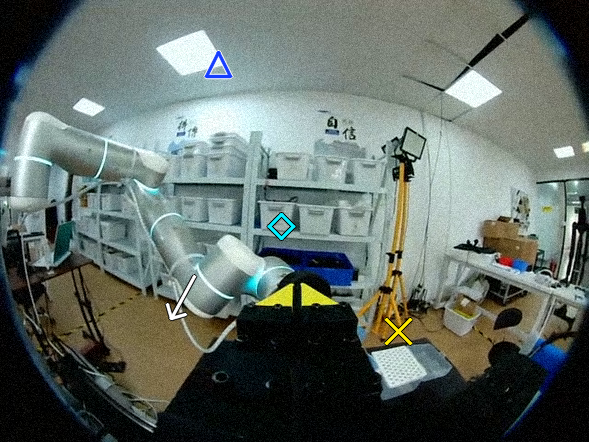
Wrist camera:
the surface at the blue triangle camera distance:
5 ft
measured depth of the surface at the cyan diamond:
5 ft
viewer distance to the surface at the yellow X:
5 ft
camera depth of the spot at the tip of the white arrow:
5 ft
